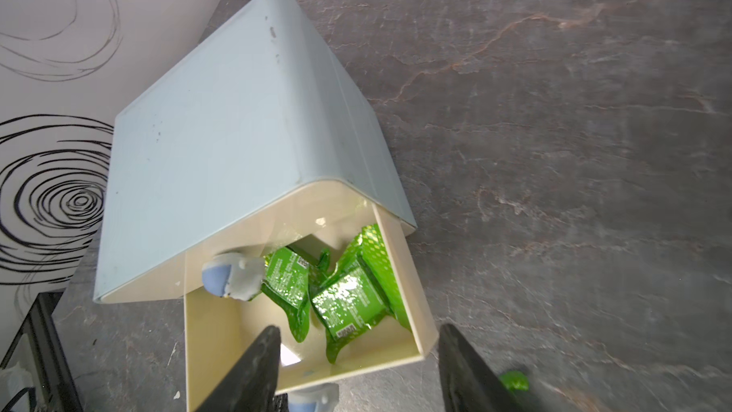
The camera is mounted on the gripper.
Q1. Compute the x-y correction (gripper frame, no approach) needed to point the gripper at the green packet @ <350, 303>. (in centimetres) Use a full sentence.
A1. To center the green packet @ <350, 303> on the tool axis, the gripper moves 0.7 cm left and 6.0 cm down.

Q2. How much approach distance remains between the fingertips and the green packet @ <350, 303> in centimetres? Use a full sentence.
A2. To be level with the green packet @ <350, 303>, the gripper must still advance 6.3 cm.

